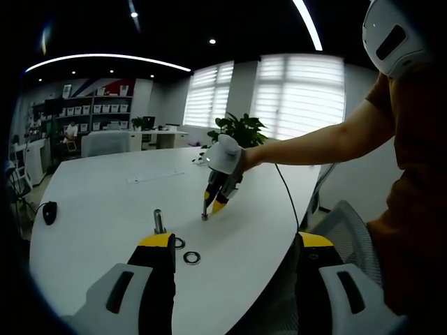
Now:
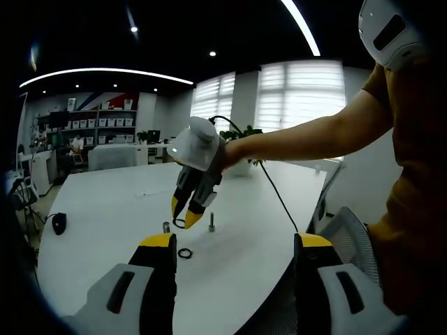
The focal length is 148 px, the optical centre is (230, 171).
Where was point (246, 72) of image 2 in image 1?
[245, 62]
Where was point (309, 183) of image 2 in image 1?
[304, 177]
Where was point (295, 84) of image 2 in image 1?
[294, 77]
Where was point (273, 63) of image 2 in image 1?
[273, 54]
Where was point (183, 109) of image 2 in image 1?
[179, 96]
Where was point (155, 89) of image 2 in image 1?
[152, 75]
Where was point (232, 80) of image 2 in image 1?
[230, 69]
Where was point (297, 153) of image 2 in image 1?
moved
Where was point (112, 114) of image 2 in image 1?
[107, 100]
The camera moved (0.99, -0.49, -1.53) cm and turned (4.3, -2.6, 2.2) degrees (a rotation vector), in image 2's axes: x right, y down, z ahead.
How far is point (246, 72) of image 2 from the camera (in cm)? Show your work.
In image 1: (245, 62)
Lens distortion: too large to triangulate
Depth by eye ≈ 266.1 cm
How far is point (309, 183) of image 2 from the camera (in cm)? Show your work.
In image 1: (304, 177)
Lens distortion: too large to triangulate
Depth by eye ≈ 107.8 cm
